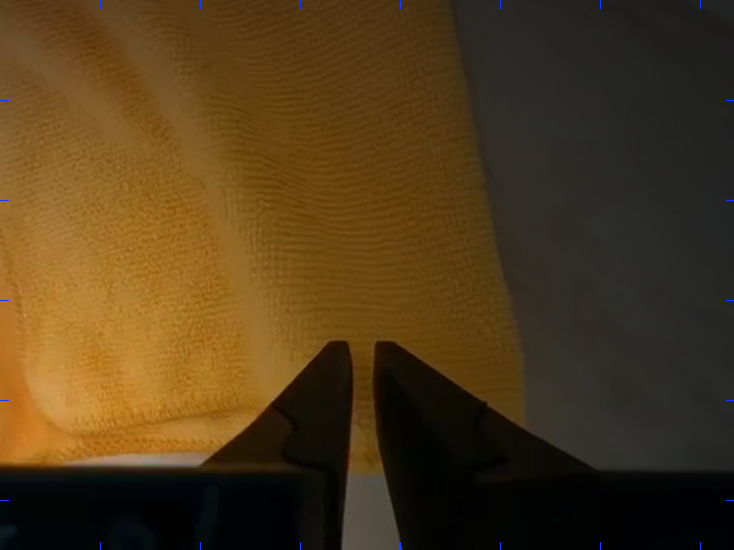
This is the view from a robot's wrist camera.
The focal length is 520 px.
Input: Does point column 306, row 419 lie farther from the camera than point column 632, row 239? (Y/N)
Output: N
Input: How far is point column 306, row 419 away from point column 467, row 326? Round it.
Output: approximately 3 inches
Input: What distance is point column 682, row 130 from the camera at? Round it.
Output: approximately 5 inches
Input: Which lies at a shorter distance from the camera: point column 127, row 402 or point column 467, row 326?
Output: point column 467, row 326
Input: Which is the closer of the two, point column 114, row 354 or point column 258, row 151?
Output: point column 258, row 151
